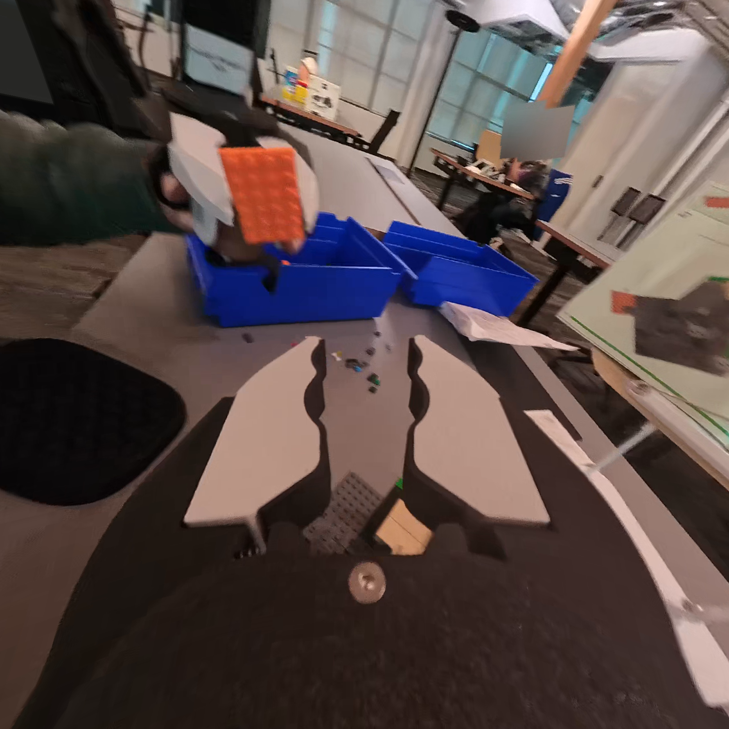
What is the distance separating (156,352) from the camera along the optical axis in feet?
1.185

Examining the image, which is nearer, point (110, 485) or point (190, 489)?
point (190, 489)

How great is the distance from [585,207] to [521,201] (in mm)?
1630

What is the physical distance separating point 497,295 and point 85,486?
69.6 centimetres

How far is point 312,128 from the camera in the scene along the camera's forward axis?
99.25 inches

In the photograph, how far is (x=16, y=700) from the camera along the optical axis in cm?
16.9

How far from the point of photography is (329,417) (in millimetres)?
371

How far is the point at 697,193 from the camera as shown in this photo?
0.305m

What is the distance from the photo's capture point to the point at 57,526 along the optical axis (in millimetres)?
225

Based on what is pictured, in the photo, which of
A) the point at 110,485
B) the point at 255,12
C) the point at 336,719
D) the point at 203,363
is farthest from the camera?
the point at 203,363

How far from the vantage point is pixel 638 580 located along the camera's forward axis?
53mm

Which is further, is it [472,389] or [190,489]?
[472,389]

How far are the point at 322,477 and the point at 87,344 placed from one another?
15.60 inches

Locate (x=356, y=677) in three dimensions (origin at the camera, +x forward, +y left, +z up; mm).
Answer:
(41, 1, -40)

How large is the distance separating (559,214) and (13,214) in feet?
19.523

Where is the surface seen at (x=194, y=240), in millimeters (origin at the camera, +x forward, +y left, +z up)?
(471, 254, 186)

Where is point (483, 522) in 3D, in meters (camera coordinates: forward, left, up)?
(0.062, -0.024, -0.031)

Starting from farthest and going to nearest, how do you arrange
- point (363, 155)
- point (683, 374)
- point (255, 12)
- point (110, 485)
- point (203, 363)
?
point (363, 155) > point (203, 363) > point (683, 374) > point (110, 485) > point (255, 12)

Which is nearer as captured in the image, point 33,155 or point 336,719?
point 336,719

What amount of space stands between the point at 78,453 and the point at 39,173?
0.229m

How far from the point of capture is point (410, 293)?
62.7 centimetres

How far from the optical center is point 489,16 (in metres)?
4.722

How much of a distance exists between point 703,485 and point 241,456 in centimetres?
258.6
